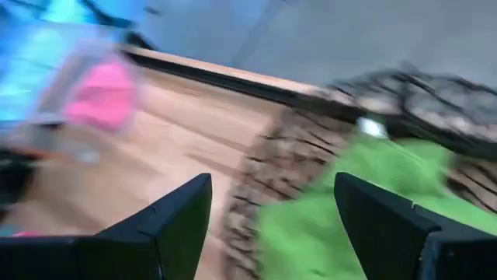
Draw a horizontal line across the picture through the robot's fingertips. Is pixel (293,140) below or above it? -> above
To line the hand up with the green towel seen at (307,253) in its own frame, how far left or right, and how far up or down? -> 3.6 centimeters right, 11.1 centimeters down
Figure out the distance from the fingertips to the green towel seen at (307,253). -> 13.7 centimeters
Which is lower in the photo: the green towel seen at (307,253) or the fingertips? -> the green towel seen at (307,253)
